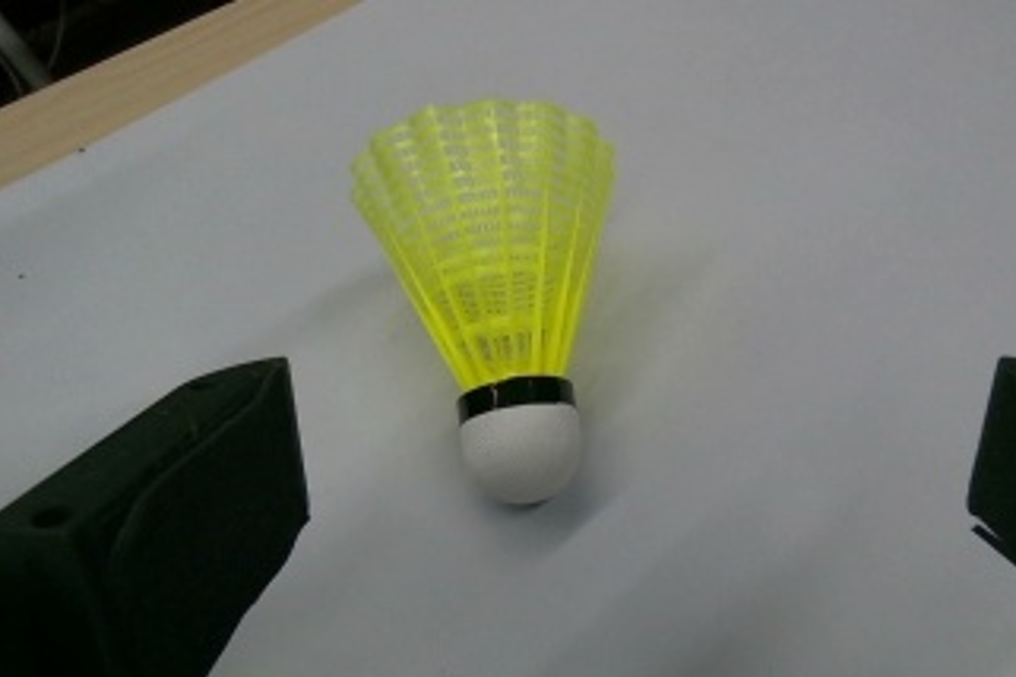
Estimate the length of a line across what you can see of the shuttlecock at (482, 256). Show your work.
True size ≈ 8.1 cm
Endpoints: (482, 102), (482, 485)
Size in the image = 485 − 102 = 383 px
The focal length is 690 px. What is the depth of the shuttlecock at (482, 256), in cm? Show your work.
Distance = focal length × true size ÷ size in the image = 690 × 8.1 ÷ 383 = 14.6 cm
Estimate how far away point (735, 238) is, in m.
0.20
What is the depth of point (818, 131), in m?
0.22
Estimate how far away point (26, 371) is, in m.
0.19
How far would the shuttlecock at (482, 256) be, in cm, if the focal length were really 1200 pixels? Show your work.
Distance = focal length × true size ÷ size in the image = 1200 × 8.1 ÷ 383 = 25.4 cm
